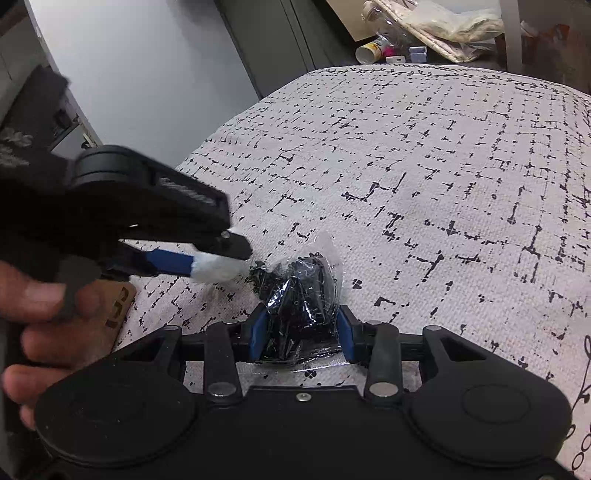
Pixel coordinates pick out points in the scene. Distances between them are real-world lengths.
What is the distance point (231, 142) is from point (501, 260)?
41.0 cm

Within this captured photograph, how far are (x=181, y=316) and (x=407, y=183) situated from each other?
0.23m

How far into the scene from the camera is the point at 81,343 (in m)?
0.18

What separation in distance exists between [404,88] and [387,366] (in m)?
0.42

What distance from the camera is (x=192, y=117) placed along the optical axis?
1260 mm

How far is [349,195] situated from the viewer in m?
0.23

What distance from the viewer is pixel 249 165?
339mm

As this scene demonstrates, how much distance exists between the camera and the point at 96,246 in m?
0.12

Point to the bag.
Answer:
[301,291]

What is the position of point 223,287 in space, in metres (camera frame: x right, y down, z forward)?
(-0.068, 0.038, 0.224)

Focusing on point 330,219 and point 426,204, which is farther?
point 330,219

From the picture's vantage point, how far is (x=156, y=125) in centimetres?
113.4

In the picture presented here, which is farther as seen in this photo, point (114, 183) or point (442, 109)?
point (442, 109)

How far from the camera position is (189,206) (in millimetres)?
111

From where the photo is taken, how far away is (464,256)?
14.8cm

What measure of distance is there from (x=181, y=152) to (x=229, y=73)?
0.53 m

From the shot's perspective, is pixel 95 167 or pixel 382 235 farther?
pixel 382 235

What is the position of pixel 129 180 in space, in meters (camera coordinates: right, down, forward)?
(-0.061, -0.022, 0.081)
